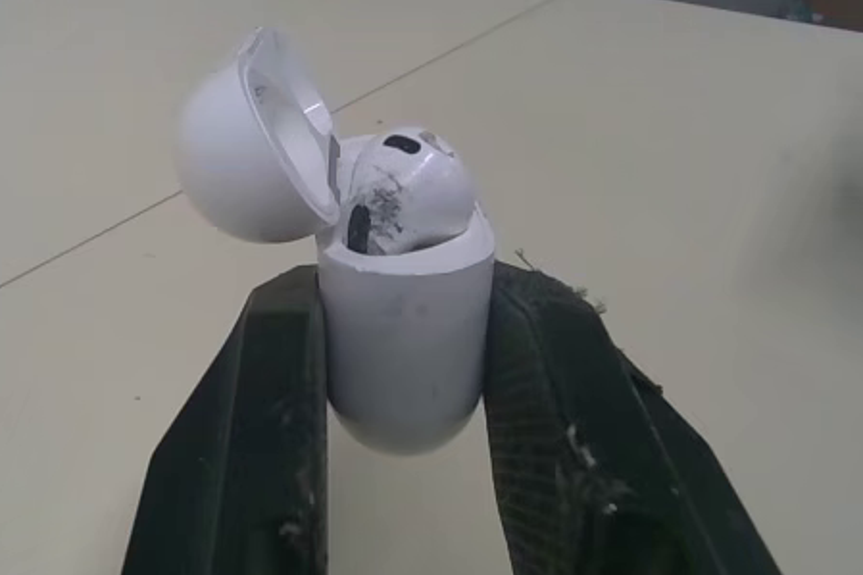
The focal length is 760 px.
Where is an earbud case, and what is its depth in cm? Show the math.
Position in the image: (398, 345)
Opposite edges: (233, 57), (473, 405)
Apparent span = sqrt((473 - 233)^2 + (405 - 57)^2) = 423 px
True span ≈ 4.7 cm
Depth = focal length * true span / apparent span = 760 * 4.7 / 423 = 8.4 cm
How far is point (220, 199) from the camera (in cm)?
7.7
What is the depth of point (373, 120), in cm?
36.8
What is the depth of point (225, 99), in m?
0.075
